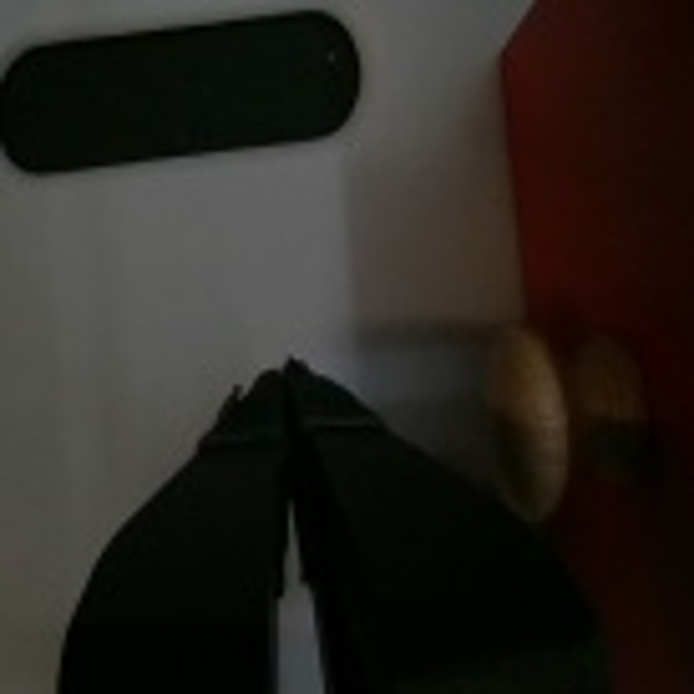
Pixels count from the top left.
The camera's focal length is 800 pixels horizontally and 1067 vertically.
Query: Between the point at (88,260) and the point at (245,367), how far is it?
Options: 0.040 m | 0.021 m | 0.011 m
Result: 0.040 m
Query: I want to know how far the point at (195,2) is from the camera.
Options: 1.283 m | 0.346 m | 0.667 m | 0.180 m
Result: 0.180 m
Query: Estimate depth: the point at (88,260).
Options: 0.546 m | 0.969 m | 0.307 m | 0.173 m
Result: 0.173 m
Query: Looking at this photo, what's the depth of the point at (174,422)?
Options: 0.175 m | 0.347 m
Result: 0.175 m
Query: How far from the camera would you say the point at (422,88) is?
Options: 0.187 m | 0.789 m | 0.488 m | 0.302 m
Result: 0.187 m
Query: From the camera's point of view, is the point at (448,443) more than 0.1 m away?
Options: Yes | No
Result: Yes
Query: What's the 3D distance the point at (195,2) to the point at (377,119)?
Options: 0.103 m | 0.047 m
Result: 0.047 m
